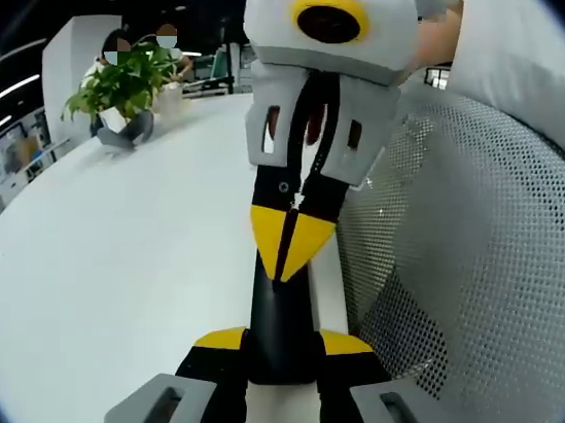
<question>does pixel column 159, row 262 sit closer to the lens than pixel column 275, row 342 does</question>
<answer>No.</answer>
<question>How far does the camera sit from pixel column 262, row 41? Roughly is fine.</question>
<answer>About 8 centimetres.</answer>
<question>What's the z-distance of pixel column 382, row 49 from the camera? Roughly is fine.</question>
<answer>About 7 centimetres.</answer>
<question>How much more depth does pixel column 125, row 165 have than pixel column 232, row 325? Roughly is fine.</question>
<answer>About 24 centimetres.</answer>
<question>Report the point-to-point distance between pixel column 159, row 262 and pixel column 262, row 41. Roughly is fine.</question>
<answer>About 19 centimetres.</answer>
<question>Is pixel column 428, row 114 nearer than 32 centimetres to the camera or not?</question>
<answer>Yes.</answer>
